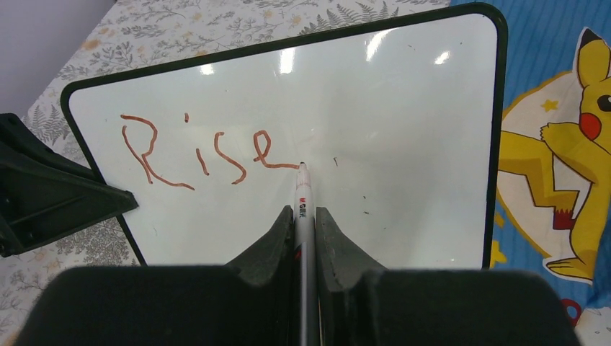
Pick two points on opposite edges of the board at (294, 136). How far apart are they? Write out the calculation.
Actual size ≈ 30.1 cm
Edges: (76, 136), (498, 136)
Apparent size = 498 − 76 = 422 px
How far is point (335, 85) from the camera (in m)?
0.20
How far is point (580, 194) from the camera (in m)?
0.28
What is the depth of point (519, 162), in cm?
31.7
